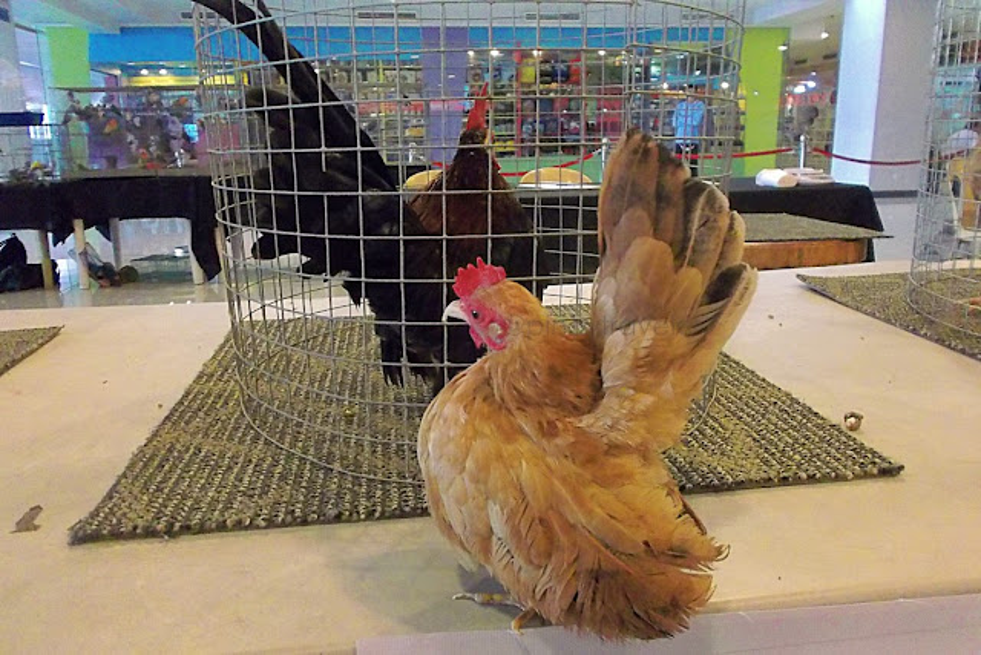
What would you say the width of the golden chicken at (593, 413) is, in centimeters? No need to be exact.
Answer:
12
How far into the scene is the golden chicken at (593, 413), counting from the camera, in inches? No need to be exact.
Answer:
23
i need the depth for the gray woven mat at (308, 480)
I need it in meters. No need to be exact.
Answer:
0.73
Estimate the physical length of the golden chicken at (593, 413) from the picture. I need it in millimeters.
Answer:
273
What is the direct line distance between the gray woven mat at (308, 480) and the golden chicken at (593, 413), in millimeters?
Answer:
250
